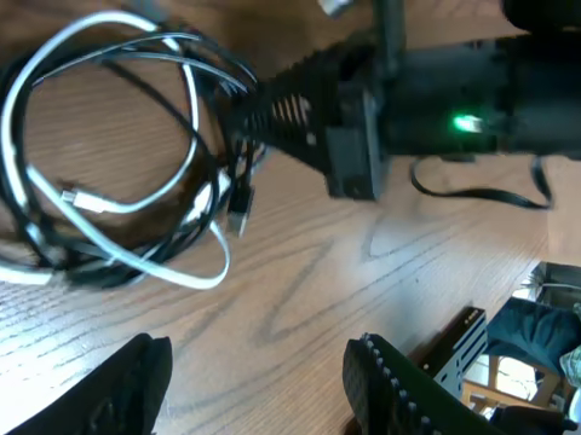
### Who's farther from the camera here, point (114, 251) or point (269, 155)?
point (269, 155)

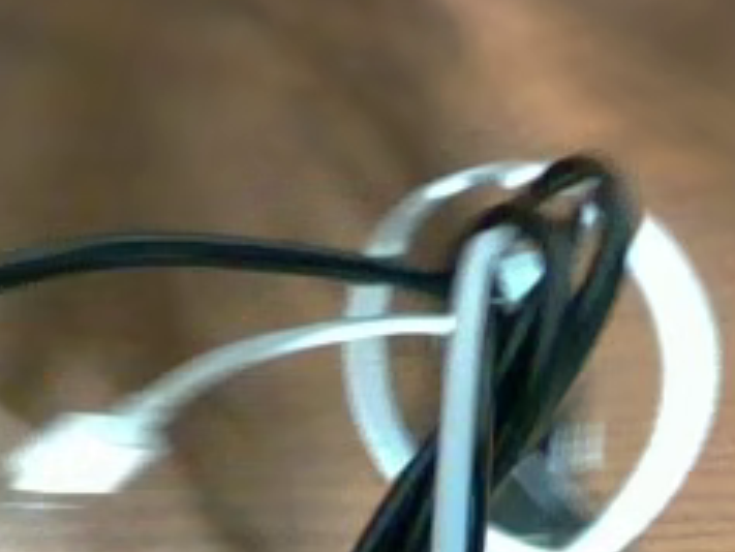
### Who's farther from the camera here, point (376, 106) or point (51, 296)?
point (376, 106)

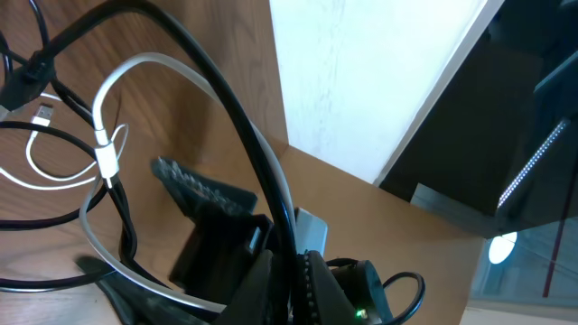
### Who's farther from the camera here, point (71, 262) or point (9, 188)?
point (71, 262)

